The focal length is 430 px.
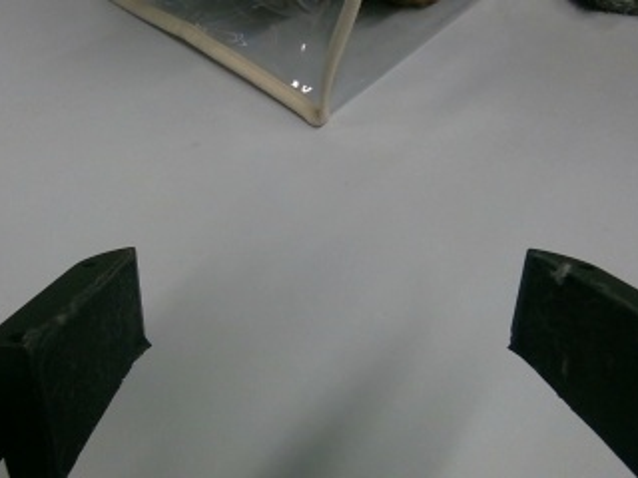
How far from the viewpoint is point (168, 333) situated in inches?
6.61

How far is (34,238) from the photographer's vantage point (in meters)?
0.181

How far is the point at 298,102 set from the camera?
25.0 centimetres

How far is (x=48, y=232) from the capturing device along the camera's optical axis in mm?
183

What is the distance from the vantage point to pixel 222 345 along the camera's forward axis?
0.169 m

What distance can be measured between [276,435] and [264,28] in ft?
0.827

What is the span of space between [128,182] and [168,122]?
4.5 centimetres

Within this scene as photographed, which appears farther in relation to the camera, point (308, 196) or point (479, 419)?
point (308, 196)

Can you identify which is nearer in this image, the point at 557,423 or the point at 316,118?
the point at 557,423

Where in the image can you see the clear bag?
[306, 84]

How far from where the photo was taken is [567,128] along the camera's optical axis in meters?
0.276

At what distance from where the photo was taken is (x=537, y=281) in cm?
8.5

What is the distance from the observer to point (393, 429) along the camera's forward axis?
162 mm

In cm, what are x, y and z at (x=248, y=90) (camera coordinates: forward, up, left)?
(25.3, 8.8, 4.2)

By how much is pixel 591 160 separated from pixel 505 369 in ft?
0.499

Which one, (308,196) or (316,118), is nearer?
(308,196)

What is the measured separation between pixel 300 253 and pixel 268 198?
0.114 feet

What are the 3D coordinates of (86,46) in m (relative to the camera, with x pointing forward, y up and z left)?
(0.254, 0.118, 0.142)
